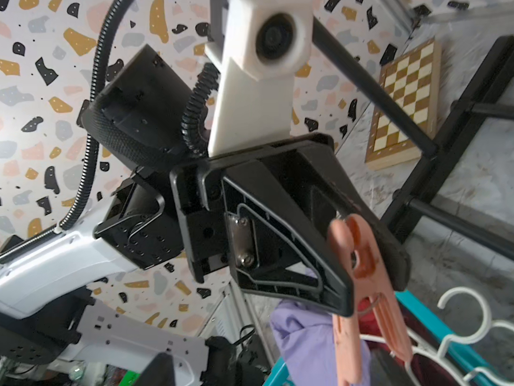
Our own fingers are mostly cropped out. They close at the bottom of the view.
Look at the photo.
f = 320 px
The peach-pink clothespin at (357, 298), relative to the gripper: left side or right side?
right
What's the approach distance from the fingertips to the peach-pink clothespin at (357, 298)? Use centimetres. Just the number.
2.7
